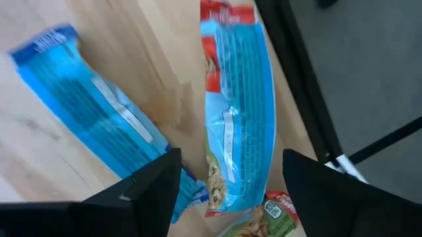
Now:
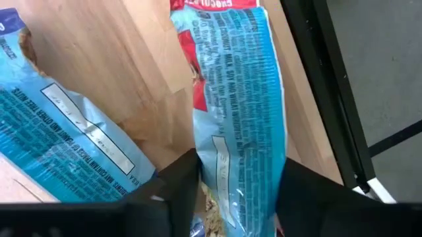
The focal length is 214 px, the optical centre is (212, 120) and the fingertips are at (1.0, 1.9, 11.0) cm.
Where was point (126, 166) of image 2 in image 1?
[148, 138]
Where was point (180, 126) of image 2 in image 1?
[186, 111]
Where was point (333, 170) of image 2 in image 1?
[308, 147]
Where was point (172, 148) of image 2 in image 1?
[180, 129]
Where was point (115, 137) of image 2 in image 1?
[139, 116]
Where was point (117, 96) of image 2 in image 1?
[138, 86]
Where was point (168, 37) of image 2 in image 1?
[178, 42]
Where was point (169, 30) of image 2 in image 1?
[178, 37]
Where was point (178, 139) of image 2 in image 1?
[184, 122]
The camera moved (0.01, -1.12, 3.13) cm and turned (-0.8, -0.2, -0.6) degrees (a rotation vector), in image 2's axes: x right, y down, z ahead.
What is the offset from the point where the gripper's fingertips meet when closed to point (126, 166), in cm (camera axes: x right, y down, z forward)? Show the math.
In image 1: (148, 138)
Lens distortion: small
Without the rotation = (148, 138) rotated by (0.8, 0.2, 0.6) degrees = (149, 134)
Disparity in y = 134 - 166 = -32 px
Pixels from centre = 134 - 120 = 14 px
Depth = (focal length * move down - pixels from centre * move ahead) / disparity = (214 * (-1.12) - 14 * 3.13) / (-32) = (-239.68 - 43.82) / (-32) = -283.5 / (-32) = 8.9 cm
Right of the camera = (x - centre x) * depth / focal length = (126 - 212) * 8.9 / 214 = -3.6 cm
Down from the camera = (y - centre y) * depth / focal length = (166 - 120) * 8.9 / 214 = 1.9 cm
From the fingertips = (right, down, depth) - fingertips = (-3.6, 1.9, 8.9) - (1.0, 1.9, 11.0) = (-4.6, 0.0, -2.1) cm
Between the fingers? maybe
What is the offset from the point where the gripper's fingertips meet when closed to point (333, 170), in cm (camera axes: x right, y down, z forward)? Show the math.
In image 1: (308, 147)
Lens distortion: small
Without the rotation = (308, 147) rotated by (0.8, 0.2, 0.6) degrees = (308, 145)
Disparity in x = 308 - 333 = -25 px
Pixels from centre = 308 - 212 = 96 px
Depth = (focal length * move right - pixels from centre * move ahead) / disparity = (214 * 0.01 - 96 * 3.13) / (-25) = (2.14 - 300.48) / (-25) = -298.34 / (-25) = 11.9 cm
Right of the camera = (x - centre x) * depth / focal length = (333 - 212) * 11.9 / 214 = 6.7 cm
Down from the camera = (y - centre y) * depth / focal length = (170 - 120) * 11.9 / 214 = 2.8 cm
From the fingertips = (right, down, depth) - fingertips = (6.7, 2.8, 11.9) - (1.0, 1.9, 11.0) = (5.7, 0.9, 0.9) cm
Between the fingers? no
